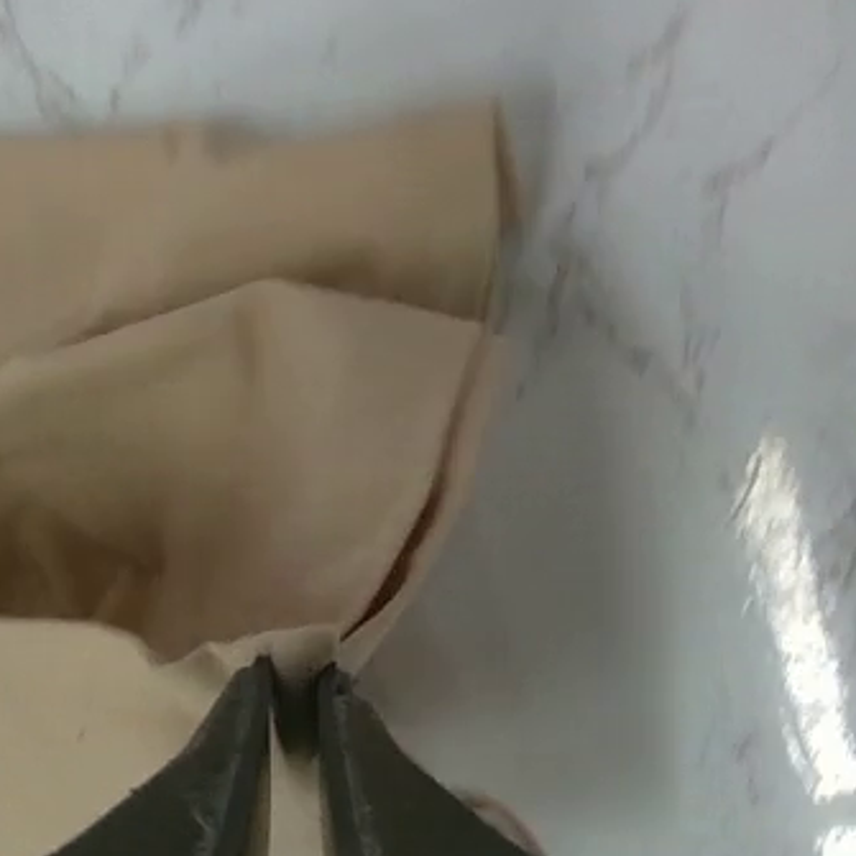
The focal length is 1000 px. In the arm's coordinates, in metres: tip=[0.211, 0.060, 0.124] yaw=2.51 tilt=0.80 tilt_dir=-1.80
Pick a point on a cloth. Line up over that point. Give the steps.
Cloth: pixel (149, 384)
Going straight down, the gripper lands at: (296, 689)
Gap right in the picture ≈ -0.068 m
Gap up in the picture ≈ 0.048 m
Picture right, in the arm's axes = (cos(yaw), sin(yaw)) = (cos(2.51), sin(2.51)) = (-0.807, 0.590)
Picture up, in the arm's axes = (-sin(yaw), cos(yaw)) = (-0.590, -0.807)
Move = gap right × picture right + gap up × picture up = -0.068 × (-0.807, 0.590) + 0.048 × (-0.590, -0.807) = (0.027, -0.079) m
New position = tip + move = (0.211, 0.060) + (0.027, -0.079) = (0.238, -0.019) m
Length of the move = √(0.027² + (-0.079)²) = 0.083 m
Already lined up (within 0.02 m)? 0.083 ≥ 0.02, so no
